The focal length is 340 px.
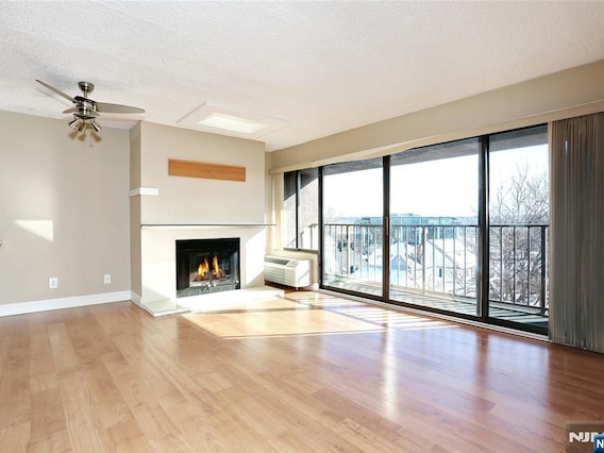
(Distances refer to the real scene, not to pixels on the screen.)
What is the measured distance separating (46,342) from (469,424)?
356 cm

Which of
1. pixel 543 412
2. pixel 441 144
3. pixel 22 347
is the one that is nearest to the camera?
pixel 543 412

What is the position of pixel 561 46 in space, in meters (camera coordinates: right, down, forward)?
(1.99, -1.38, 2.68)

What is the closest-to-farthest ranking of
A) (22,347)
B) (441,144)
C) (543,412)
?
(543,412) → (22,347) → (441,144)

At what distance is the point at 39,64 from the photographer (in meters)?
2.82

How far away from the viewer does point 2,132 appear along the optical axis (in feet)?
13.1

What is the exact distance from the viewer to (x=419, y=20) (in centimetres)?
231

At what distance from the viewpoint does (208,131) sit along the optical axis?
4.97 m

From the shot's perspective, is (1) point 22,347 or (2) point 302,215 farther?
(2) point 302,215

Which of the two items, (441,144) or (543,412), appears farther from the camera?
(441,144)

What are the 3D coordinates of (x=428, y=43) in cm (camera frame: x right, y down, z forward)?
(94, -138, 260)

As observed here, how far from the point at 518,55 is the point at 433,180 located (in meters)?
1.68

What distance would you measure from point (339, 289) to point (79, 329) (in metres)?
3.48

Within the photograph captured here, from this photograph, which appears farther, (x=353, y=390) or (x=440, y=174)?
(x=440, y=174)

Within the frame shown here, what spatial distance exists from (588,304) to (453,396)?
1.70 meters

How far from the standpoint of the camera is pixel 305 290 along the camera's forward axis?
18.7 feet

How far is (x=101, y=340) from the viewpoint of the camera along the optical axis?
10.6 feet

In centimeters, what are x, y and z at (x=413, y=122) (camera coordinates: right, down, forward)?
(136, -127, 424)

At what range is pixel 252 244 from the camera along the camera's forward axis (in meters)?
5.56

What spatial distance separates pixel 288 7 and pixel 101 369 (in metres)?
2.92

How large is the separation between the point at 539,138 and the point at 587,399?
2332 millimetres

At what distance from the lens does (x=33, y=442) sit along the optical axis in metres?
1.75

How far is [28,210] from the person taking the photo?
4.17 metres
